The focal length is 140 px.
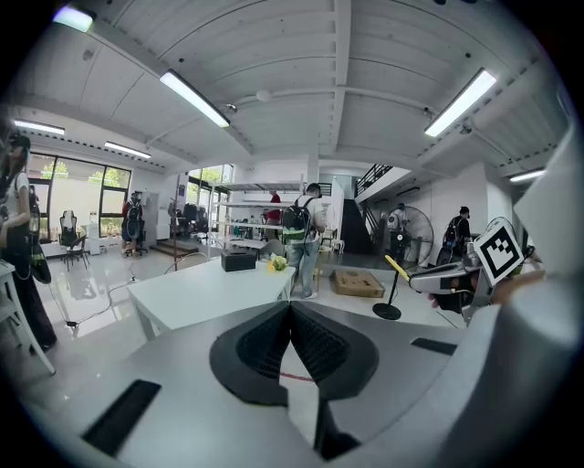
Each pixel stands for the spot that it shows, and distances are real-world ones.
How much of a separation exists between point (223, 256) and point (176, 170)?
16.912 ft

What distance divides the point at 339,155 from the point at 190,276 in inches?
126.86

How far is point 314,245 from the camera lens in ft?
6.008

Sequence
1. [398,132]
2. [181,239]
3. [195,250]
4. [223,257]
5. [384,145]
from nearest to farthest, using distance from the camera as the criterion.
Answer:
[223,257] < [398,132] < [384,145] < [195,250] < [181,239]

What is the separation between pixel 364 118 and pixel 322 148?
3.654 ft

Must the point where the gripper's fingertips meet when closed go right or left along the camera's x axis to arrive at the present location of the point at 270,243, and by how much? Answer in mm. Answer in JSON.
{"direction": "left", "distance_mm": 351}

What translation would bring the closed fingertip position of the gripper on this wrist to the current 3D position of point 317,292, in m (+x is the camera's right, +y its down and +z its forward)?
(0.464, 0.915, 2.112)

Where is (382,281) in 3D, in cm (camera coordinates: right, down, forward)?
(221.5, 108.6, 281.0)

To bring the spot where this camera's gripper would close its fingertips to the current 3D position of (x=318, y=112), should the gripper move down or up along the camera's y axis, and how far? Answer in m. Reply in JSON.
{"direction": "up", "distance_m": 2.013}

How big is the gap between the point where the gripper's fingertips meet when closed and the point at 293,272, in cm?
82.1

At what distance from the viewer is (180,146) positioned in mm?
2596

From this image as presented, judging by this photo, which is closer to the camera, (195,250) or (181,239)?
(195,250)

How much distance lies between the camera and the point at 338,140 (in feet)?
7.934

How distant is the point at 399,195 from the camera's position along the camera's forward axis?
4.351 m

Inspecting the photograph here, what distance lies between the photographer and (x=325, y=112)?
172.3cm

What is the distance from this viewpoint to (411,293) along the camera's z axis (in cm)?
203.6

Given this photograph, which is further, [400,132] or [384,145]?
[384,145]

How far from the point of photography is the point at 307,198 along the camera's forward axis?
1.854m

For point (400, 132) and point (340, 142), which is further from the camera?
point (340, 142)

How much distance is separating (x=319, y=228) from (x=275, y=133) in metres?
2.208

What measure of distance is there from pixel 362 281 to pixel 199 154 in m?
5.076

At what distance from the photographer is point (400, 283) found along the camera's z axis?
2.499 metres

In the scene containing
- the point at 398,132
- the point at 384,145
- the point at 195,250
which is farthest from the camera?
the point at 195,250

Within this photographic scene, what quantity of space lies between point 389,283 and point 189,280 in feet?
11.587

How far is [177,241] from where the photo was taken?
3977 mm

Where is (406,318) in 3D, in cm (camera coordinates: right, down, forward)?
(160.6, 114.2, 137.3)

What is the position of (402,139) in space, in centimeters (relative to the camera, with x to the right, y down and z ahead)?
(218.0, -184.7, 187.1)
